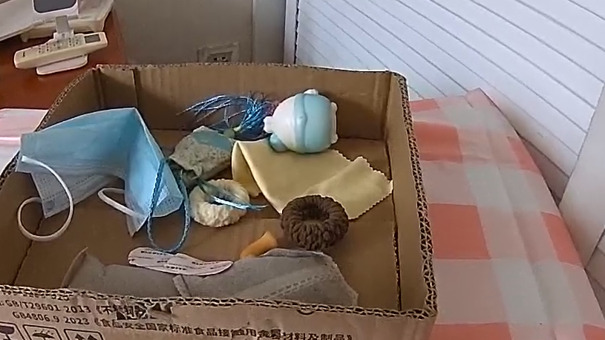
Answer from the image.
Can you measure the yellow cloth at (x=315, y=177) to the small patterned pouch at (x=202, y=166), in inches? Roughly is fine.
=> 3 in
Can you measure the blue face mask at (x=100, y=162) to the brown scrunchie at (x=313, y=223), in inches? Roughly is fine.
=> 6 in
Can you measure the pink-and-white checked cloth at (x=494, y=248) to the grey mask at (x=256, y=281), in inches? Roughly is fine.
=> 7 in
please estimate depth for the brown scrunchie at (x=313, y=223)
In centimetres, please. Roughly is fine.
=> 33 cm
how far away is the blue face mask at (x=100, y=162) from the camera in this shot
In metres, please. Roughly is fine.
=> 0.36 m
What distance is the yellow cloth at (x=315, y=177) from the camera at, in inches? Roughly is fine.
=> 16 in
